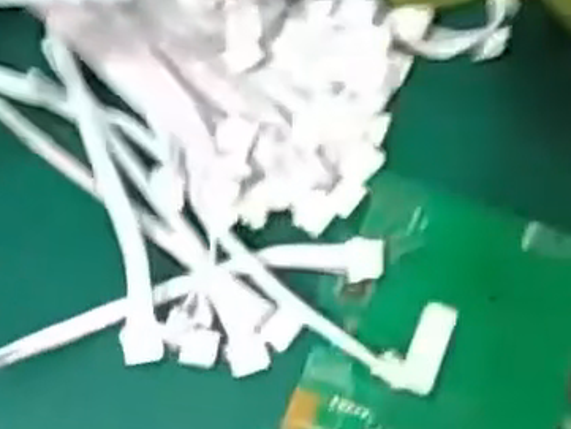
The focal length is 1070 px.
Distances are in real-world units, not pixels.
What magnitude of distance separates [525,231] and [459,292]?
3.2 cm

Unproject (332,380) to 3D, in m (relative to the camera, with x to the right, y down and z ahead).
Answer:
(0.015, 0.052, 0.338)

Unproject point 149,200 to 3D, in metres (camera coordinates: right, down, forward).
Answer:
(-0.044, -0.005, 0.347)

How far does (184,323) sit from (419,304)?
7.7 centimetres

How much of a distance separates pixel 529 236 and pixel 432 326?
0.048 metres

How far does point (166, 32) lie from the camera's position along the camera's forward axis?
378 mm

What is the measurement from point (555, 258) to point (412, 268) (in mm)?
47

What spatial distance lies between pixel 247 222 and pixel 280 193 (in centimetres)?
2.0

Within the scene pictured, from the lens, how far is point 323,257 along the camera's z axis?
350mm

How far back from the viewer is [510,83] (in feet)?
1.287

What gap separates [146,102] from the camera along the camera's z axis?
36.8 cm

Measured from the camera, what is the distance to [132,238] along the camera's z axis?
1.094 ft

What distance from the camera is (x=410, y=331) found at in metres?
0.347

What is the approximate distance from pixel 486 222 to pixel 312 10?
96 mm

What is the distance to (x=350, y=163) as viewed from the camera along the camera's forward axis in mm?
361

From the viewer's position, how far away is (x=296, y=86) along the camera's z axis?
36.9cm

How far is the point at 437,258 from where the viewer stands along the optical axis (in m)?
0.360

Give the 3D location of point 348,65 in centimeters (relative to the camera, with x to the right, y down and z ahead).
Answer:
(2.0, -4.9, 36.6)
